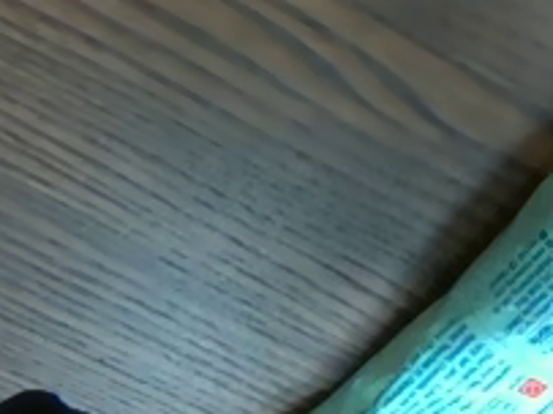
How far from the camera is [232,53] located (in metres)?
0.193

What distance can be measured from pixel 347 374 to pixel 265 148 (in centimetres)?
5.9

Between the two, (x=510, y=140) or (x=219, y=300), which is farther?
(x=219, y=300)

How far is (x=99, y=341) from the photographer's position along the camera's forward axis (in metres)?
0.229

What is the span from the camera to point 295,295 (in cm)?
21.2

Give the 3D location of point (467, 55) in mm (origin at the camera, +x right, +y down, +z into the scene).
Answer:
(39, -31, 181)

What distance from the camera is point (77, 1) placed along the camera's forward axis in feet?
0.646

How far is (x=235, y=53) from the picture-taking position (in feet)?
0.633

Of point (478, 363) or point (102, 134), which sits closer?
point (478, 363)

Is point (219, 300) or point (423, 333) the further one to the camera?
point (219, 300)

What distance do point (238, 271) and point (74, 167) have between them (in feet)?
0.138

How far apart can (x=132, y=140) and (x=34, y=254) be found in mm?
38

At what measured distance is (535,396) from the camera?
179mm

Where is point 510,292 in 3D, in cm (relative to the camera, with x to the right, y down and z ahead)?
(4.6, 1.7, 17.1)

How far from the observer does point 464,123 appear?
18.7 cm

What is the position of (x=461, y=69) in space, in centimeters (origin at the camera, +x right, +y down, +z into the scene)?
(3.9, -2.9, 18.2)

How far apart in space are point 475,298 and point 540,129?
0.039m

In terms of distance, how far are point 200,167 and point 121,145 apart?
1.8cm

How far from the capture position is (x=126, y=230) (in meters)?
0.215

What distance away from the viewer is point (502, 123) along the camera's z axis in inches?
7.27

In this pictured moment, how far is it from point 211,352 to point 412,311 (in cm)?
4.9
